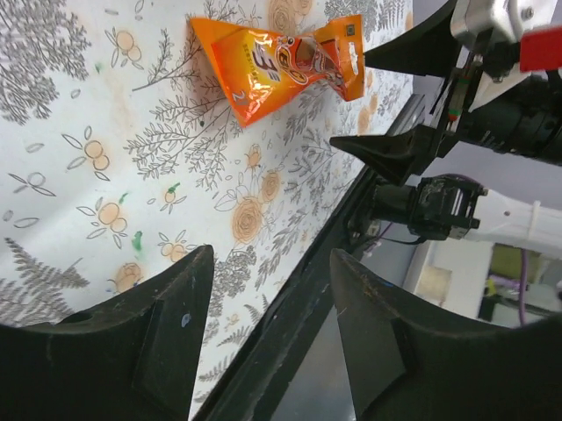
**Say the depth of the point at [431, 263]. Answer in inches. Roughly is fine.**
Close to 38 in.

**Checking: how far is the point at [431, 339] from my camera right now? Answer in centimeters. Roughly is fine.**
The depth is 5 cm.

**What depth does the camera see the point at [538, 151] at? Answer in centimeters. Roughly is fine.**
Around 25 cm.

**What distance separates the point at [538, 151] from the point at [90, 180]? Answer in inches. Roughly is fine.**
That's roughly 12 in.

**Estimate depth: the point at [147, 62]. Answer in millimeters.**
About 196 mm from the camera.

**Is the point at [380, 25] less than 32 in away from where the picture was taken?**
Yes.

